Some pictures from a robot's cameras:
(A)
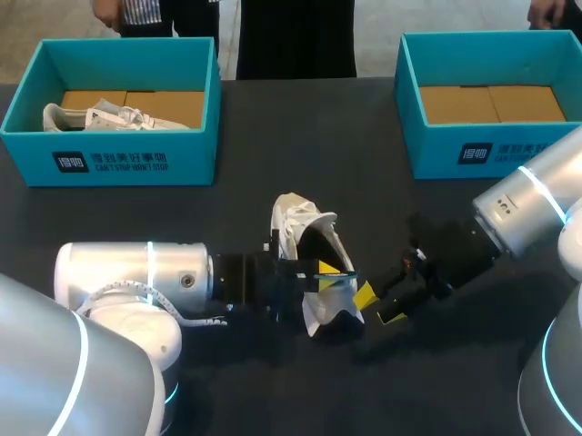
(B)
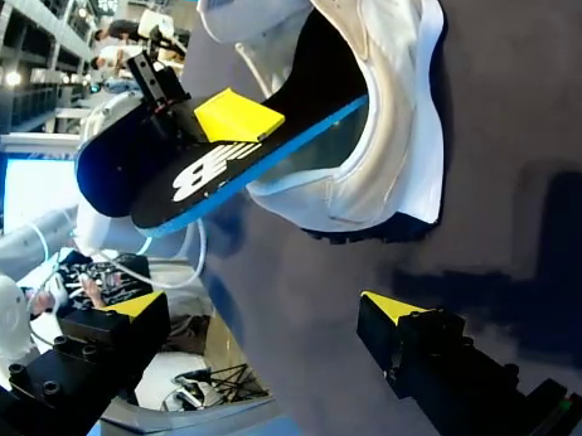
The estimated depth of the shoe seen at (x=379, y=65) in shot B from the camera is 10.9 centimeters.
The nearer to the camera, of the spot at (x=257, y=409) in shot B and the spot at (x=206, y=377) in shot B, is the spot at (x=257, y=409) in shot B.
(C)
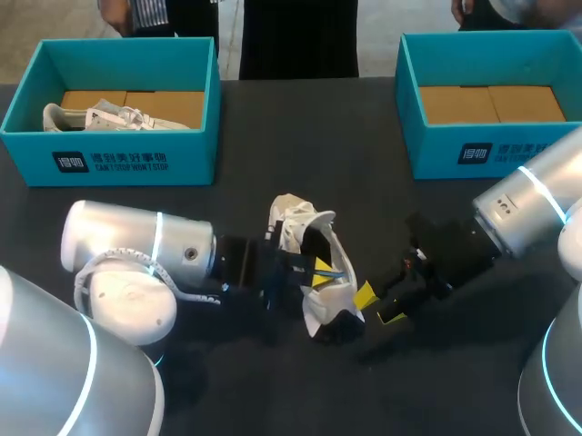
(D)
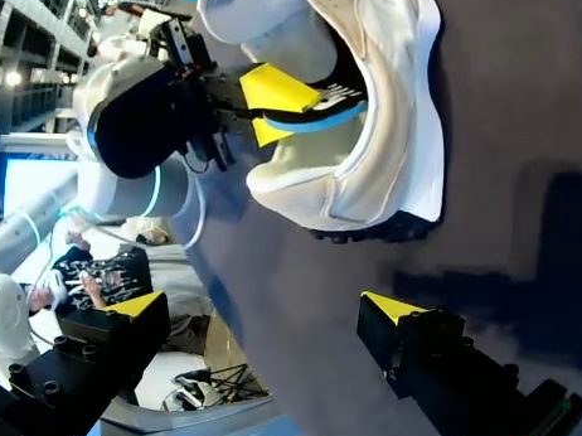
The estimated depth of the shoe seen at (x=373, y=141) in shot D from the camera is 12.0 centimeters.
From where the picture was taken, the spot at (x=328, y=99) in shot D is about 13.2 centimeters away.
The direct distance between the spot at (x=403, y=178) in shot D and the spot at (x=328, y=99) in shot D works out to 6.3 centimeters.
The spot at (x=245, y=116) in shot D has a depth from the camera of 15.0 centimeters.
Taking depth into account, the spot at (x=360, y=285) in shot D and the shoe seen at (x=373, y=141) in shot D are 14.1 centimeters apart.
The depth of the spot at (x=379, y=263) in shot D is 20.8 centimeters.
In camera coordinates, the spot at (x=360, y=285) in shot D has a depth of 22.3 centimeters.
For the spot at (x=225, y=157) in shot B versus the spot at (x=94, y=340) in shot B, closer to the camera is the spot at (x=94, y=340) in shot B.
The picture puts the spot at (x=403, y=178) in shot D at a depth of 14.4 centimeters.
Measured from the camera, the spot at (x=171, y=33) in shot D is 13.2 centimeters away.
